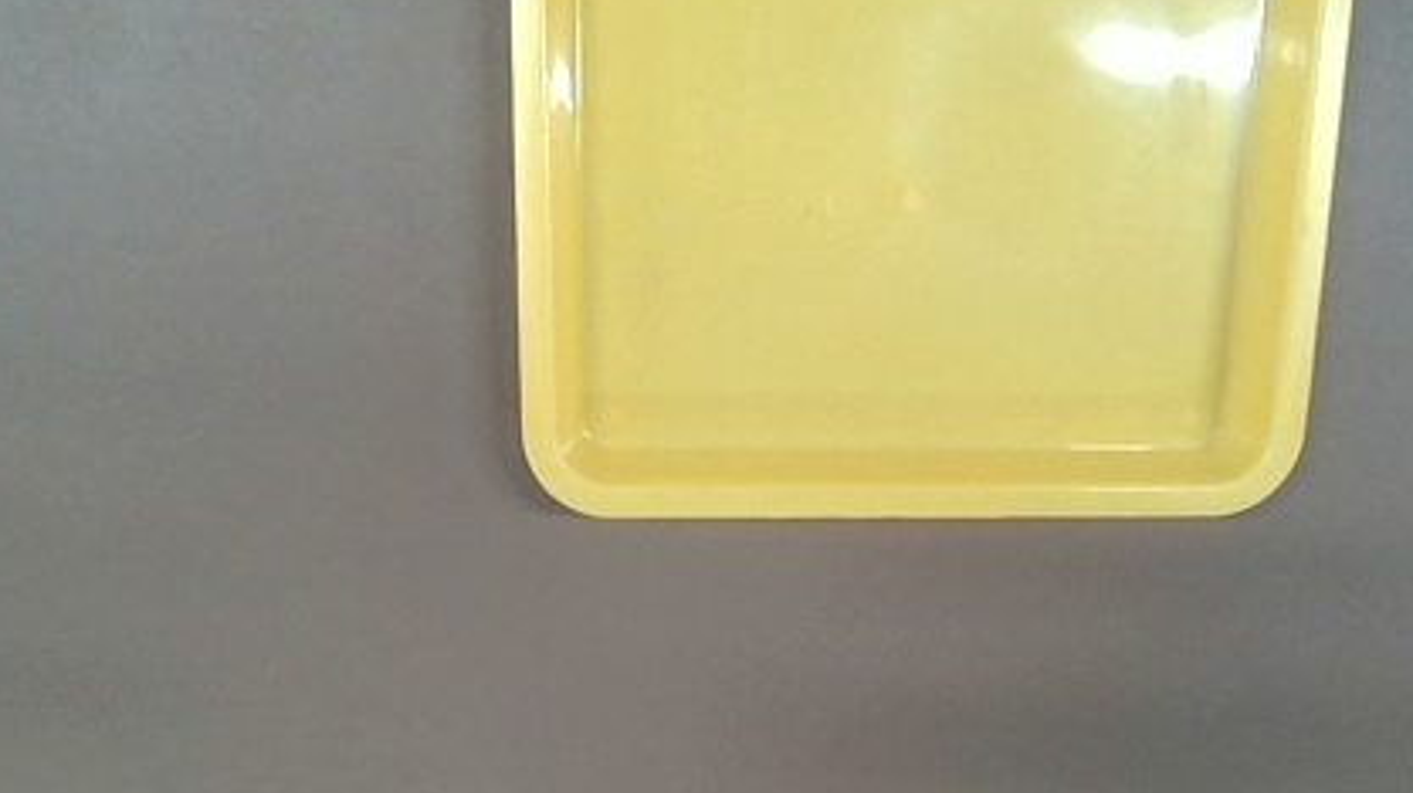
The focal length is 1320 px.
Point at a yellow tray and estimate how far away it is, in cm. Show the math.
Position in the image: (923, 157)
Opposite edges: (520, 181), (1329, 181)
Apparent size = 1329 - 520 = 809 px
Physical size ≈ 33.4 cm
Distance = focal length × physical size / apparent size = 1320 × 33.4 / 809 = 54.5 cm
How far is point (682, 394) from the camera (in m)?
0.58
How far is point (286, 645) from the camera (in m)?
0.61
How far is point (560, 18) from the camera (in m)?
0.53
